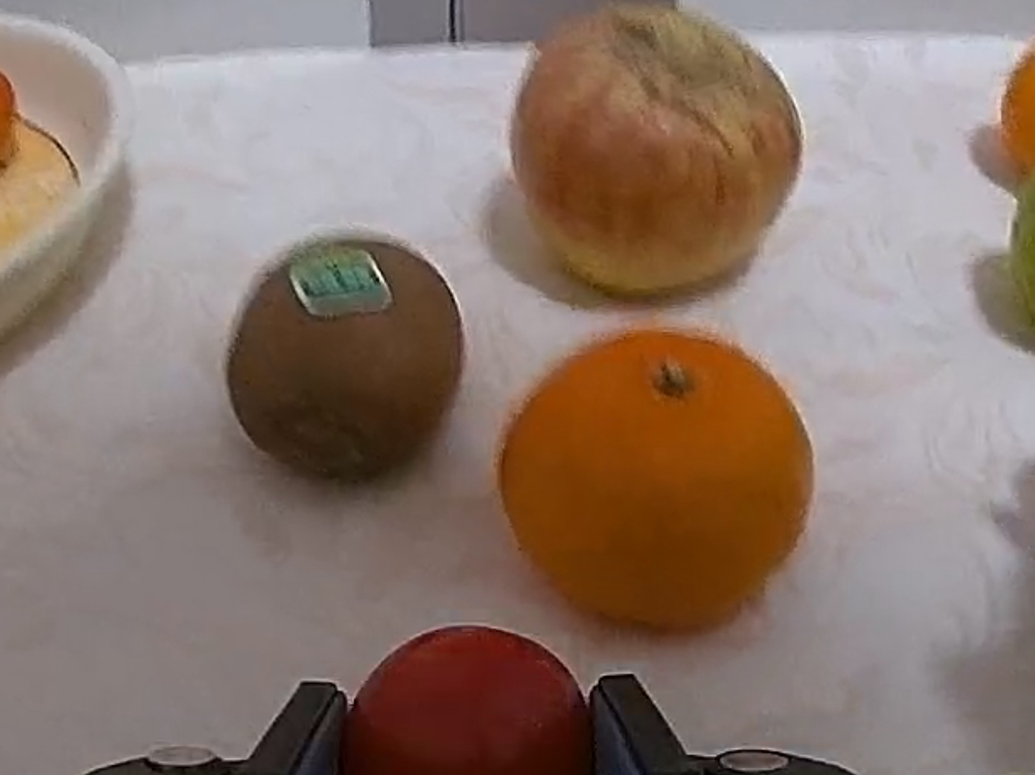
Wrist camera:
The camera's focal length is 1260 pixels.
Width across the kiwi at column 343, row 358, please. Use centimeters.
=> 4.6 cm.
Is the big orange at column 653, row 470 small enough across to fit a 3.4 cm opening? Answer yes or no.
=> No.
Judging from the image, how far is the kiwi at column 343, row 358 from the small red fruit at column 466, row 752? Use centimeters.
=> 12.2 cm.
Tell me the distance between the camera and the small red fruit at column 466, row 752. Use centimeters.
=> 13.4 cm.
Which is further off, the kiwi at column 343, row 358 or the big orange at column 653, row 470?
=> The kiwi.
